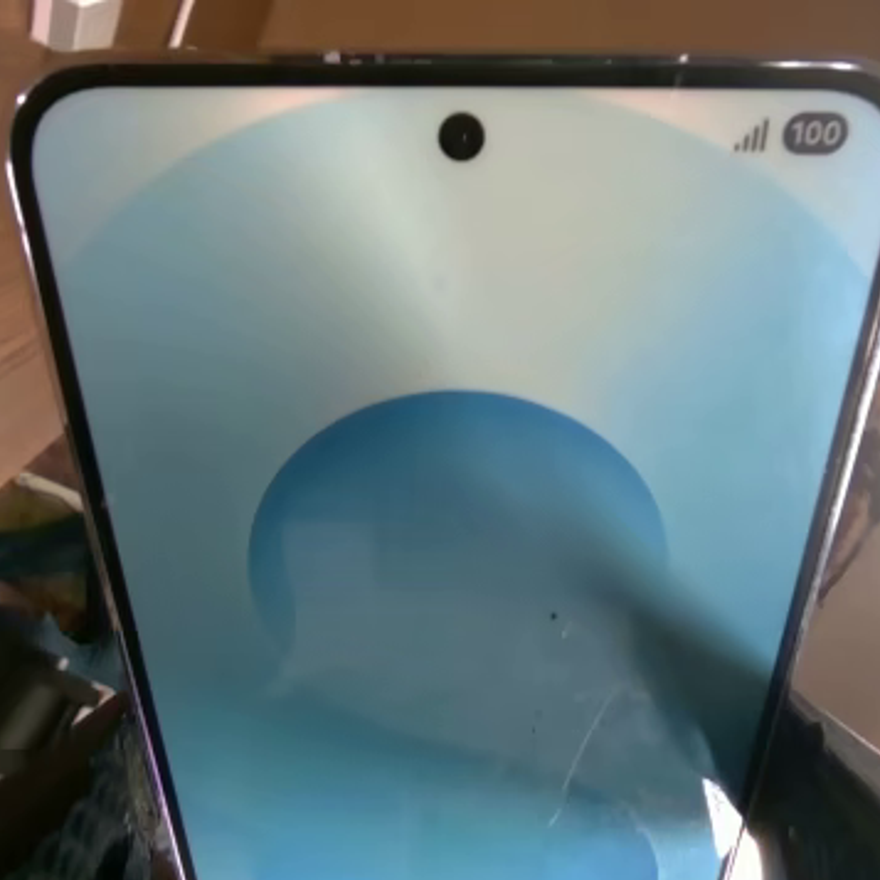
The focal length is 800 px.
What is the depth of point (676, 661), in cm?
8.4
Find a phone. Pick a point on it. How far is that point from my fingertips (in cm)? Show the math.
Where the fingertips would meet: pixel (446, 729), depth ≈ 9.5 cm
Phone: pixel (467, 297), depth ≈ 6.8 cm
Ahead = object depth − fingertip depth = 6.8 − 9.5 = -2.7 cm
Right of the fingertips ≈ 0.2 cm
Down from the fingertips ≈ -4.6 cm
Total distance = √(ahead² + right² + down²) = √((-2.7)² + 0.2² + (-4.6)²) = 5.3 cm
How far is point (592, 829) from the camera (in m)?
0.093
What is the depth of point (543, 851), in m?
0.094
